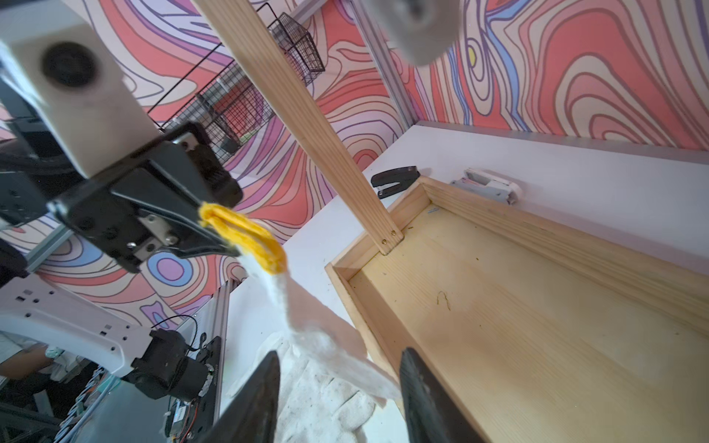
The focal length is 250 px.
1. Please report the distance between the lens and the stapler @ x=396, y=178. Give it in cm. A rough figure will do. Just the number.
54
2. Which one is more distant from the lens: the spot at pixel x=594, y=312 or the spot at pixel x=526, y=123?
spot at pixel x=526, y=123
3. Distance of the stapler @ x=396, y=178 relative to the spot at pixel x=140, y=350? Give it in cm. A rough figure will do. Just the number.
56
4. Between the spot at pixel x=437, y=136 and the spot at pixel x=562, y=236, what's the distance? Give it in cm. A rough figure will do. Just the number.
41
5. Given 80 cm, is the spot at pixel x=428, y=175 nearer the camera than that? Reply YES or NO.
YES
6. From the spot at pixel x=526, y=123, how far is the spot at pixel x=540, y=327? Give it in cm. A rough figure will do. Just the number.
37
